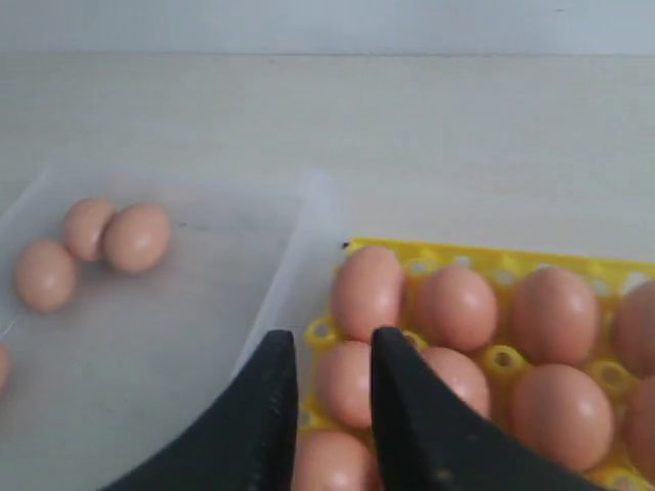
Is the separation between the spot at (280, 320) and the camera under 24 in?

yes

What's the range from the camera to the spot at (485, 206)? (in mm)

366 mm from the camera.

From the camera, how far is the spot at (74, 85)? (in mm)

Around 574 mm.

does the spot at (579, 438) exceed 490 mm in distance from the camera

no

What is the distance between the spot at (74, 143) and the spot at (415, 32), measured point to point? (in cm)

I'd say 35 cm.

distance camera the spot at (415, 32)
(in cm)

Its depth is about 46 cm.

